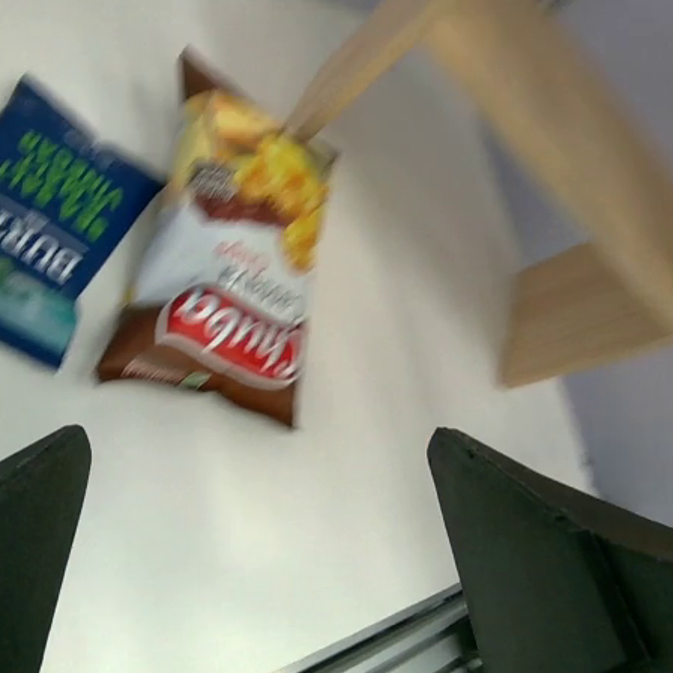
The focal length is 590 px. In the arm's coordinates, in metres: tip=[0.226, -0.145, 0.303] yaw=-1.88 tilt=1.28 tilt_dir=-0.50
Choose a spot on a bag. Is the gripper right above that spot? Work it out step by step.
Bag: at (214, 319)
Going straight down, the gripper lands at: (18, 525)
Error right in the picture ≈ 0.101 m
Error up in the picture ≈ 0.149 m
Picture right, in the arm's axes = (cos(yaw), sin(yaw)) = (cos(-1.88), sin(-1.88)) = (-0.304, -0.953)
Picture up, in the arm's axes = (-sin(yaw), cos(yaw)) = (0.953, -0.304)
Move = error right × picture right + error up × picture up = 0.101 × (-0.304, -0.953) + 0.149 × (0.953, -0.304) = (0.111, -0.142) m
Goal = tip + move = (0.226, -0.145) + (0.111, -0.142) = (0.337, -0.287) m
Length of the move = √(0.111² + (-0.142)²) = 0.180 m
Lined up (within 0.02 m)? 0.180 ≥ 0.02, so no
